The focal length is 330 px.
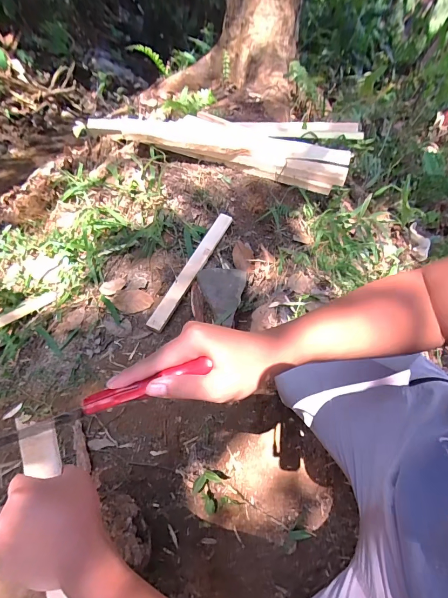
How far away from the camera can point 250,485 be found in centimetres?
65.4

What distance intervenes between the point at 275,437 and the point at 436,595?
0.490 metres

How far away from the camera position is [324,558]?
0.659m

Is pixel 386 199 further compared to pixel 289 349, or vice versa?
pixel 386 199

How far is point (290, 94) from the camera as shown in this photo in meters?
1.438

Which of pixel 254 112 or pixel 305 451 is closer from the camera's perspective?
pixel 305 451

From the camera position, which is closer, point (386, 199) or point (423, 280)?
point (423, 280)

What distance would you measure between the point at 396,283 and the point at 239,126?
965 mm

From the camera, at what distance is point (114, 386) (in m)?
0.321

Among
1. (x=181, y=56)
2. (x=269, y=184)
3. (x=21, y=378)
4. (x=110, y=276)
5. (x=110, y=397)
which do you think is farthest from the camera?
(x=181, y=56)

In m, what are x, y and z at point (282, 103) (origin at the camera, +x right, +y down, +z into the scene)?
(0.243, -0.809, 1.355)

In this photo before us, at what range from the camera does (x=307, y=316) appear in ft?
1.271

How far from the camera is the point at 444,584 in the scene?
244mm

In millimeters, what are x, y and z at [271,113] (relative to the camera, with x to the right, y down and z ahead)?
(193, -757, 1338)

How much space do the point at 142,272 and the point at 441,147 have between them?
2215 millimetres

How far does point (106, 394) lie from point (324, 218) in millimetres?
823

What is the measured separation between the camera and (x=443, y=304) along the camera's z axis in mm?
382

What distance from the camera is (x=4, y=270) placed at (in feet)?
4.013

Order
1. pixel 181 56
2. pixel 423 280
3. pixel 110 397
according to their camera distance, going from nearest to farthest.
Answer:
pixel 110 397 → pixel 423 280 → pixel 181 56

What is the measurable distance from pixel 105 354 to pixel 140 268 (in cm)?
24.8

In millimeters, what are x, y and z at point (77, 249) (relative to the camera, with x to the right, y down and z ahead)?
(-411, -138, 916)

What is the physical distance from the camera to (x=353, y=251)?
0.935 metres

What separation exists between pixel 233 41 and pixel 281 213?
1241mm
